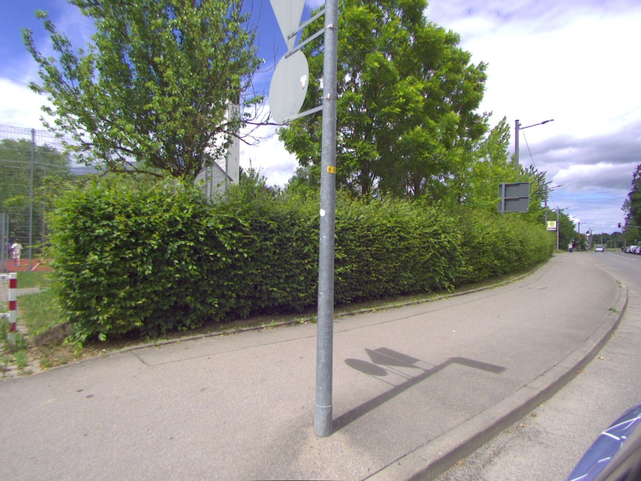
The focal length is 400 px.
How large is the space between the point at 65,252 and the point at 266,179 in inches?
989

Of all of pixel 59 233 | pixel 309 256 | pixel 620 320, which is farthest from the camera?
pixel 620 320

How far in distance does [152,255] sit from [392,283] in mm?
5290

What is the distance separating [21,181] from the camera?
77.0ft

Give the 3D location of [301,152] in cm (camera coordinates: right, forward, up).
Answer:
(-54, 1104, 237)

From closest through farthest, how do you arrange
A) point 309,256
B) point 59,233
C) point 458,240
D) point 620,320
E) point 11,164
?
point 59,233
point 309,256
point 620,320
point 458,240
point 11,164

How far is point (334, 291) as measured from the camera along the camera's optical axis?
7.24m

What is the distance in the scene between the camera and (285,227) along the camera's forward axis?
20.8 ft

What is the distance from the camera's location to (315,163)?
11.0 meters

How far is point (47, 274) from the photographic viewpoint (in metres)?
4.37

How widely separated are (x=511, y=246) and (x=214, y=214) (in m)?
12.6

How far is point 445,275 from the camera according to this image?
10255mm

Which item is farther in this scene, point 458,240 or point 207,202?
point 458,240

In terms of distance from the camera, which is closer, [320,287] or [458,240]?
[320,287]

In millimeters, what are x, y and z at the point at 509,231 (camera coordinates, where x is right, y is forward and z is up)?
(6859, 14947, 338)

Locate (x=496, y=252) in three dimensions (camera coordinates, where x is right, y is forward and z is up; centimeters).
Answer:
(585, 1364, -37)

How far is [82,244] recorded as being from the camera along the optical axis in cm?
449

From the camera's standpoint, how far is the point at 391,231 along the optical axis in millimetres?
8350

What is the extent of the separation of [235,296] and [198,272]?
106 centimetres

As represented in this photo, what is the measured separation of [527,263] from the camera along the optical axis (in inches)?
744

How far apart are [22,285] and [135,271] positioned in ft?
4.26

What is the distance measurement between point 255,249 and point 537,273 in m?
14.9

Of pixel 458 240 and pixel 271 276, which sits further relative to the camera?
pixel 458 240
